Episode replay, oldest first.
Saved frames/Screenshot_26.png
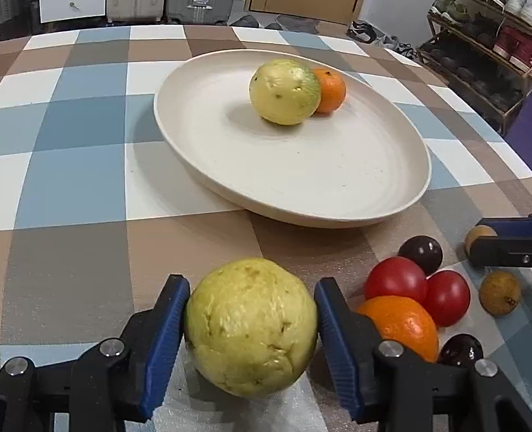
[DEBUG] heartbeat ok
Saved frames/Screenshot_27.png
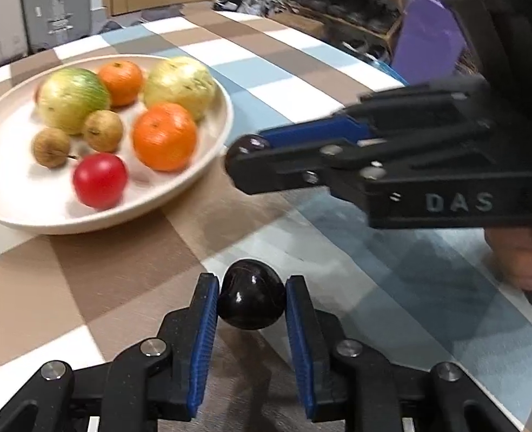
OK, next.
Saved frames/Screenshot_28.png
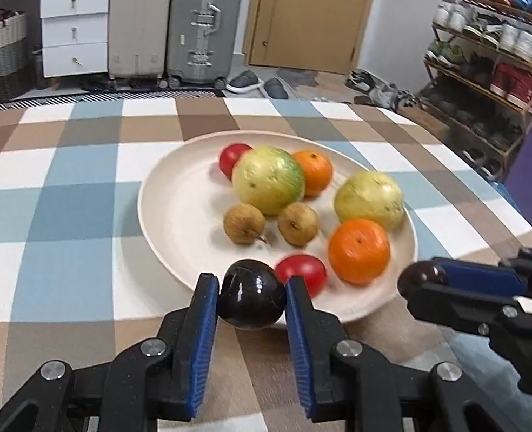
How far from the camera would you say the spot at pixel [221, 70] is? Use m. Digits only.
1.598
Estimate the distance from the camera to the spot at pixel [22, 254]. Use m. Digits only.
0.176
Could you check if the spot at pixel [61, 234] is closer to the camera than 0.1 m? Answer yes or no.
no
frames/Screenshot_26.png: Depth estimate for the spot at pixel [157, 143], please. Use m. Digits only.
0.205
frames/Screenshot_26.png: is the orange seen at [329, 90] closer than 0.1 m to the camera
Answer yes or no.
no
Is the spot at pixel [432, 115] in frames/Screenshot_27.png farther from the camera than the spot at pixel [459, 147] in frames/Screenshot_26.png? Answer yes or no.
no
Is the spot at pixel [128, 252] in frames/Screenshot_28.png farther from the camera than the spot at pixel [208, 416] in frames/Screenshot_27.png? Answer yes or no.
yes
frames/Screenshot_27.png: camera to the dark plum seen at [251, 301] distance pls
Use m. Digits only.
0.115
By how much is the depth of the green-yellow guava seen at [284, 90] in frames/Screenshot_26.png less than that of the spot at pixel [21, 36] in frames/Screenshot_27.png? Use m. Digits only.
0.874
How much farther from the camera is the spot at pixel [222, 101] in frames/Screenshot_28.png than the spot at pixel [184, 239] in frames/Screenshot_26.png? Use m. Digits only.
0.250
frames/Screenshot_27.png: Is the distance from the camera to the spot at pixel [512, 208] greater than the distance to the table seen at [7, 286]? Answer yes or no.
no
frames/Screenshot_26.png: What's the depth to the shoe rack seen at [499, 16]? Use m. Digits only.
1.075
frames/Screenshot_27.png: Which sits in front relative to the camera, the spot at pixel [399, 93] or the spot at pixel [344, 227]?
spot at pixel [399, 93]
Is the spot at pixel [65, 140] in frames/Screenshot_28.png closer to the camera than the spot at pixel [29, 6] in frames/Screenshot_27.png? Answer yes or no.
yes
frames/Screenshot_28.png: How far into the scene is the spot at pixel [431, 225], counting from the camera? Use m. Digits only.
0.286
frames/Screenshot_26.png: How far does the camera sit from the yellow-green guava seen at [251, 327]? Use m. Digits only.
0.092
